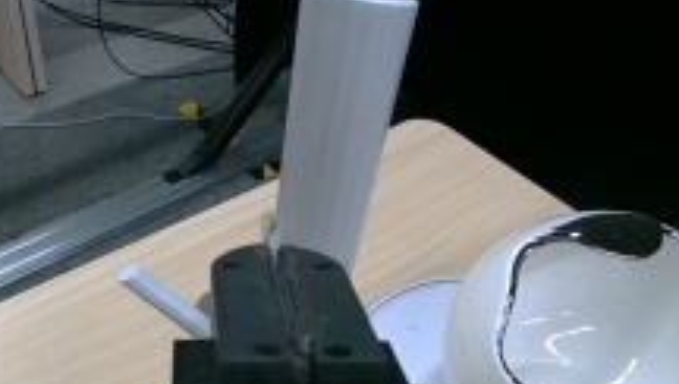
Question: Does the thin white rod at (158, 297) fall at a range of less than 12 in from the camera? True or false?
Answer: true

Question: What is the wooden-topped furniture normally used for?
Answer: It is a table, normally used for holding things or working on.

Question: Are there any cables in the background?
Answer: Yes, there are dark cables at the upper left.

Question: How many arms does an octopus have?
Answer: An octopus has eight arms.

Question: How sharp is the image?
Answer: Somewhat soft and low-resolution.

